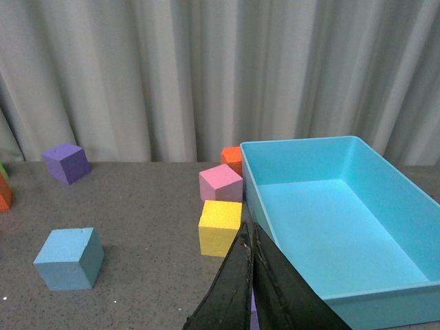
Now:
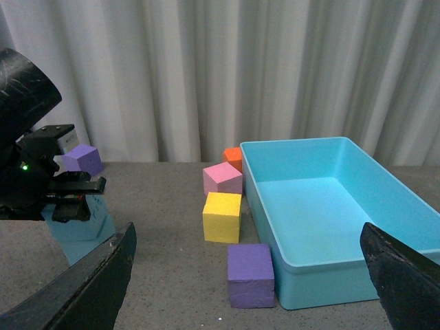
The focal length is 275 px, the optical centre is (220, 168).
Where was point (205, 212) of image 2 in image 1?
[201, 225]
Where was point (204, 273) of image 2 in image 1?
[200, 294]
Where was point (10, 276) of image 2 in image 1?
out of view
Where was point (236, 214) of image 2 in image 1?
[237, 227]
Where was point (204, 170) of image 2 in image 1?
[200, 173]
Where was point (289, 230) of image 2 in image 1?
[295, 242]
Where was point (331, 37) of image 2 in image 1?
[340, 25]
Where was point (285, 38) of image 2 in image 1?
[290, 26]
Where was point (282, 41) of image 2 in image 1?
[287, 29]
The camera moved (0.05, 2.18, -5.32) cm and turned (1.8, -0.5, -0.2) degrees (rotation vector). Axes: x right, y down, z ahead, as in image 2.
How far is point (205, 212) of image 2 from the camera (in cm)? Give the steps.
Match in image 1: (201, 225)
Lens distortion: small
With the camera's turn undone = (201, 225) rotated by (-1.8, 0.5, 0.2) degrees = (203, 234)
Shift in y = 234 - 212 = 22 px
Pixels from centre = 234 - 168 = 66 px
Depth = (focal length × move down - pixels from centre × move ahead) / shift = (275 × 2.18 - 66 × (-5.32)) / 22 = (599.5 - (-351.12)) / 22 = 950.62 / 22 = 43.2 cm
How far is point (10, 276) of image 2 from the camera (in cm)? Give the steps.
Match in image 1: out of view, so can't triangulate
Depth by eye ≈ 40.9 cm
